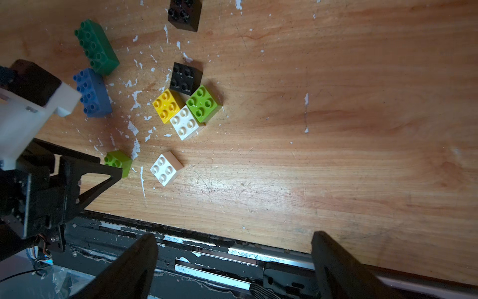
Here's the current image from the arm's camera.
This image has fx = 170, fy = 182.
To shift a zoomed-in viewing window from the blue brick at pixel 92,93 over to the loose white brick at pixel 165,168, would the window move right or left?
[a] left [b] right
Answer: b
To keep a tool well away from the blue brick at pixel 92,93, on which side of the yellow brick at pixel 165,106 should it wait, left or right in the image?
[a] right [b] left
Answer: a
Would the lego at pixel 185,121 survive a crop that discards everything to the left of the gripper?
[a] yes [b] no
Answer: b
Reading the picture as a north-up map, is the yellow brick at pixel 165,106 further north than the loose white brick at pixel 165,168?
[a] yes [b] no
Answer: a
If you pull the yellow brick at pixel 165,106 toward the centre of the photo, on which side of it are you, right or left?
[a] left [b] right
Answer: b
